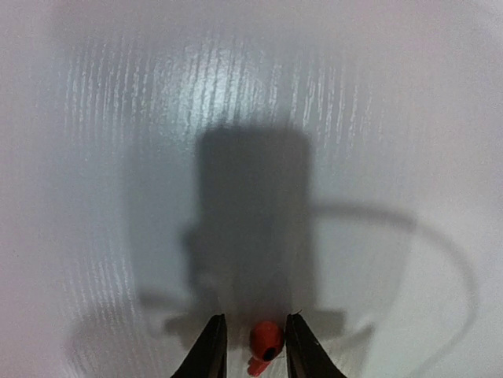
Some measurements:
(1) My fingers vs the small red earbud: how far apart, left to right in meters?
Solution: Right by 0.004 meters.
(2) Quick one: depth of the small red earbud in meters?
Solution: 0.088 meters.
